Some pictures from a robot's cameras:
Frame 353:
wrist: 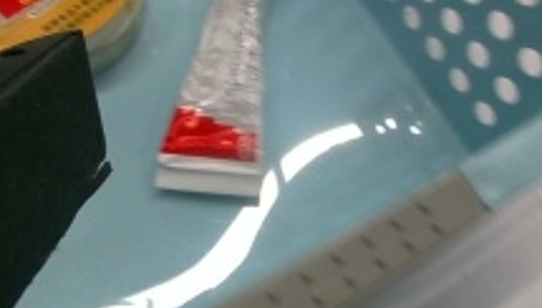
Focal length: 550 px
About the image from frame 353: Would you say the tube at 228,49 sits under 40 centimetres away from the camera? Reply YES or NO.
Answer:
YES.
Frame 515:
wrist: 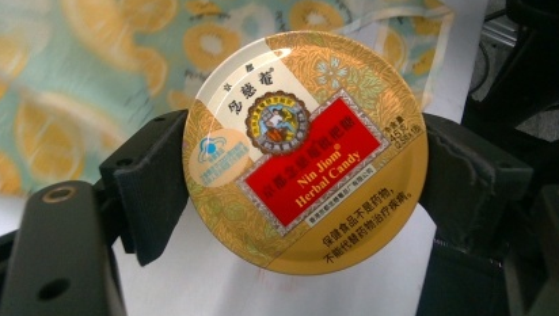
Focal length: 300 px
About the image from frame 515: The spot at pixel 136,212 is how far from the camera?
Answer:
6.5 centimetres.
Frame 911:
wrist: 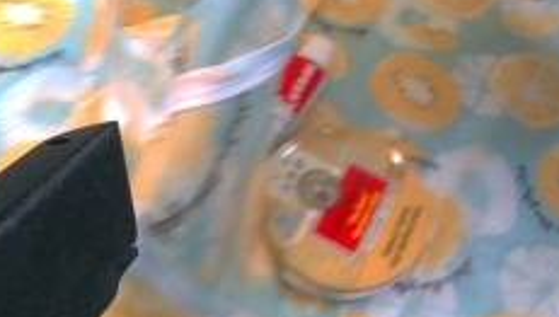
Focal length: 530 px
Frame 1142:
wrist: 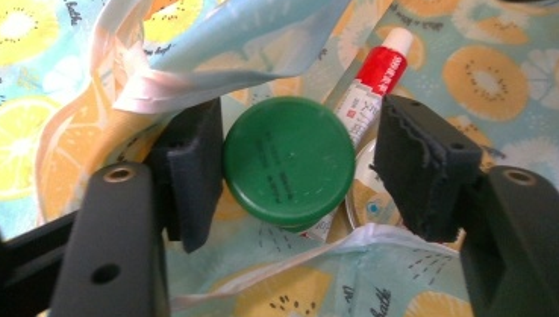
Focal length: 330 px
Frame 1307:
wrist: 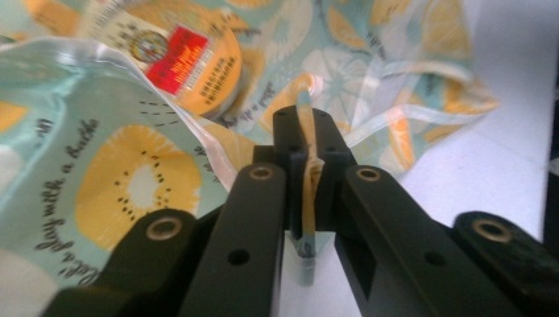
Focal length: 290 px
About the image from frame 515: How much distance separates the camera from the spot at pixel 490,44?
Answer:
104.6 centimetres.
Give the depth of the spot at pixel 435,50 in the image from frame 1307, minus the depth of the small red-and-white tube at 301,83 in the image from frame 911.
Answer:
-4.5 centimetres.
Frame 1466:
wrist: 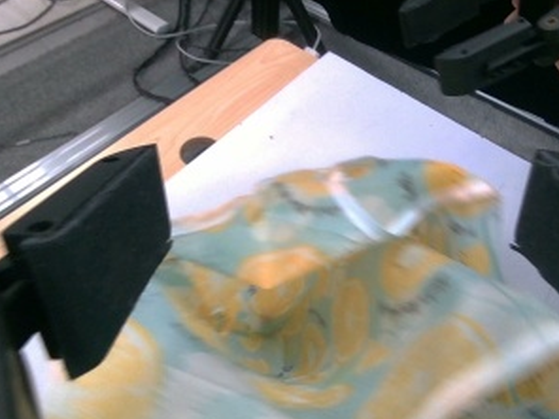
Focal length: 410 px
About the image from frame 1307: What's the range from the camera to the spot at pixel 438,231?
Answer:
6.0 centimetres.
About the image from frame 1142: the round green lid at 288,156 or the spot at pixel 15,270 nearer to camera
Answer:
The spot at pixel 15,270.
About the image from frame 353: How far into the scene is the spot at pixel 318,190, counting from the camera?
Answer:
18.8 centimetres.
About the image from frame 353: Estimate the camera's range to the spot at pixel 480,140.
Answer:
18.7 centimetres.
